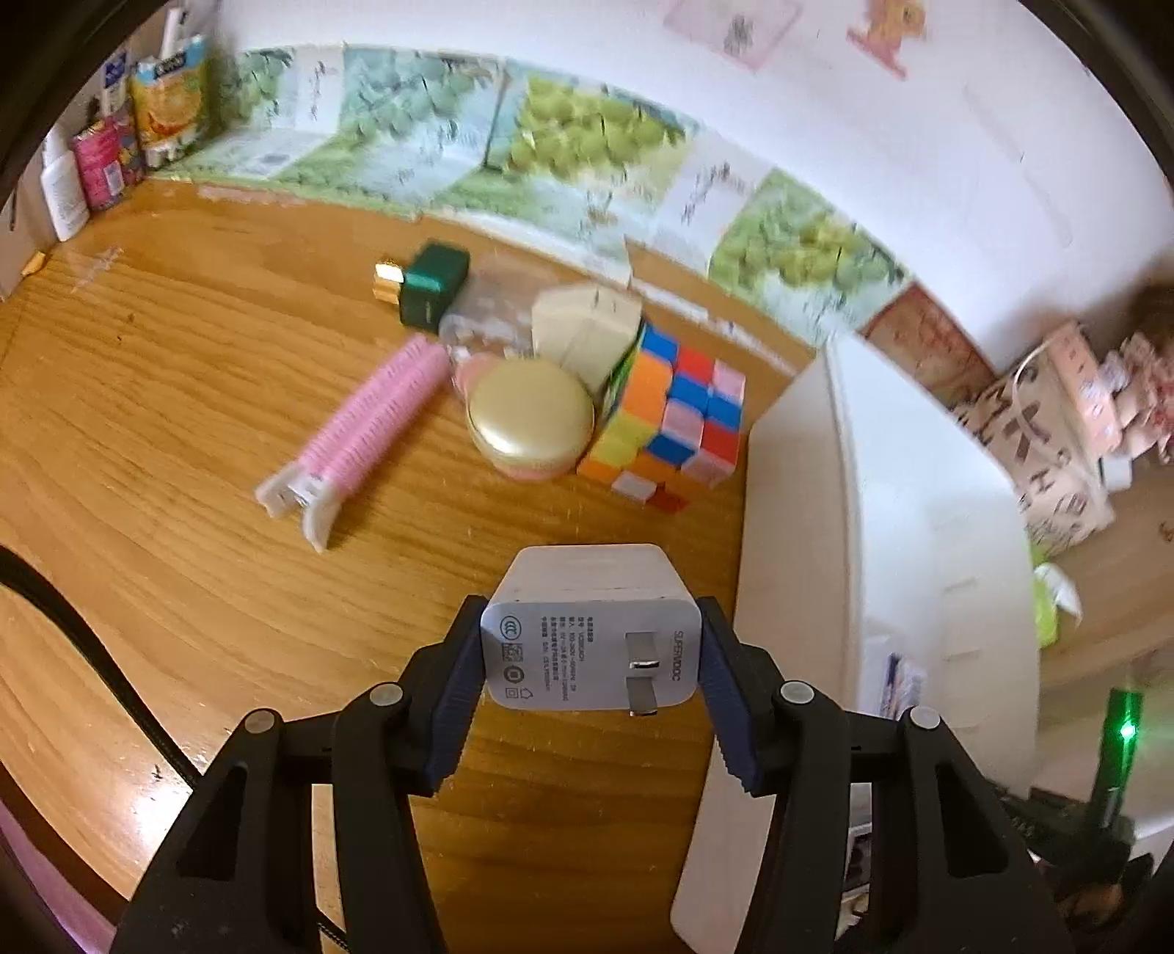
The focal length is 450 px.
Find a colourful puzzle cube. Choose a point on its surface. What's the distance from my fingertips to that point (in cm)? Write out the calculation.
Where the fingertips would meet: pixel (587, 608), depth ≈ 13.1 cm
Colourful puzzle cube: pixel (666, 442), depth ≈ 17.7 cm
Ahead = object depth − fingertip depth = 17.7 − 13.1 = 4.6 cm
Right of the fingertips ≈ 3.2 cm
Down from the fingertips ≈ -5.4 cm
Distance = √(ahead² + right² + down²) = √(4.6² + 3.2² + (-5.4)²) = 7.8 cm
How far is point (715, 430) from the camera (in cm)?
18.2
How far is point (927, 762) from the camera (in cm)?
4.8
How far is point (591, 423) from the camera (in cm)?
18.9
